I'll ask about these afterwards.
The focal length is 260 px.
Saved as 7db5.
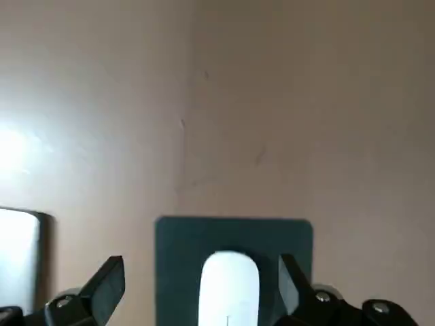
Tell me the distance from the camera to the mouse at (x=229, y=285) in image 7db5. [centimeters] 26.3
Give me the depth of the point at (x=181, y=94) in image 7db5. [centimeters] 27.9
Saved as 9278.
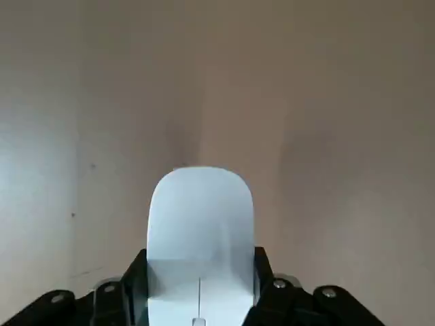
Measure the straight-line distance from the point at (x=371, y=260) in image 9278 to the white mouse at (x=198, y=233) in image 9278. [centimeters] 20.1
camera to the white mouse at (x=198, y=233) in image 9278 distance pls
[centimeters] 14.2
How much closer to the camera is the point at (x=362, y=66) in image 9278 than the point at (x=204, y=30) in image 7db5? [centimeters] 4.0
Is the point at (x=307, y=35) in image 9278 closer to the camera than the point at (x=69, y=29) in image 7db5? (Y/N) Y
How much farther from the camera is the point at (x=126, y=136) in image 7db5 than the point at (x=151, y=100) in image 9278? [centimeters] 3.8
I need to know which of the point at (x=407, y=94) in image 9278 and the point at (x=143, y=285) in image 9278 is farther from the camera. point at (x=407, y=94) in image 9278
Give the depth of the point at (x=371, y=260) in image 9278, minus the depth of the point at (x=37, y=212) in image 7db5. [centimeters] -4.9
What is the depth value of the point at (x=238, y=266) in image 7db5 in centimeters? 26.2
